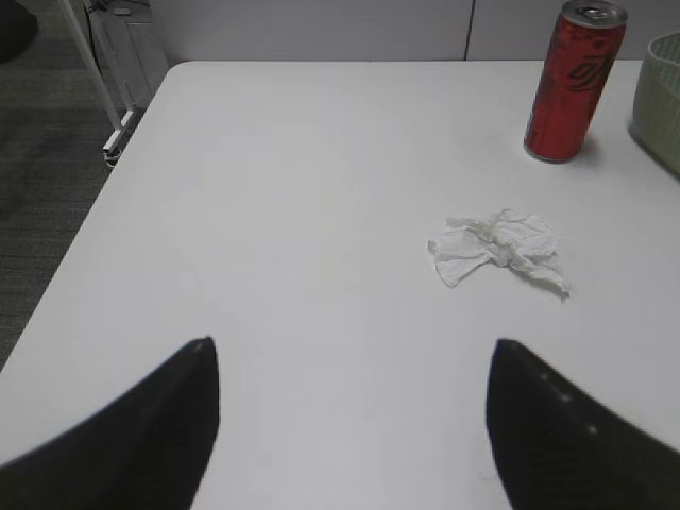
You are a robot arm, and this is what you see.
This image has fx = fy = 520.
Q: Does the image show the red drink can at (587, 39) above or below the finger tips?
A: The red drink can at (587, 39) appears above the finger tips in the image.
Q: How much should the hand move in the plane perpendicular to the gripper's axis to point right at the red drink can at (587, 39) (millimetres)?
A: That's 196 mm to the right and 75 mm up.
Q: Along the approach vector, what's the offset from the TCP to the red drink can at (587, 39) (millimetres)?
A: 362 mm ahead.
